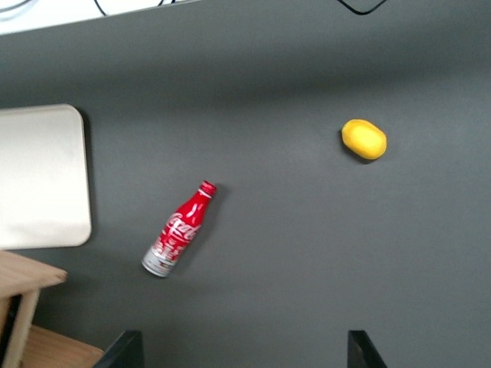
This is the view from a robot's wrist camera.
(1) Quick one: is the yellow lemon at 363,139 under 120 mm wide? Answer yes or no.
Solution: yes
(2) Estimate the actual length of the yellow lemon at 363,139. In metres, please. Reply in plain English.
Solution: A ruler laid along the yellow lemon at 363,139 would read about 0.084 m.
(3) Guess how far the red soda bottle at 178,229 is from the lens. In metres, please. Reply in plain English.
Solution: In camera coordinates, the red soda bottle at 178,229 has a depth of 0.612 m.
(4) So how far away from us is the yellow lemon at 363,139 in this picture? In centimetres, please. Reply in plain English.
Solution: From the viewpoint of this photo, the yellow lemon at 363,139 is 59.1 cm away.
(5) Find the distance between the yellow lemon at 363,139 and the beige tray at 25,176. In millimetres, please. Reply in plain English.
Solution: The straight-line distance between the yellow lemon at 363,139 and the beige tray at 25,176 is 644 mm.
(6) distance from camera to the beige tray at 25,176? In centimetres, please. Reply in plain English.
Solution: Relative to the camera, the beige tray at 25,176 sits at a depth of 67.6 cm.
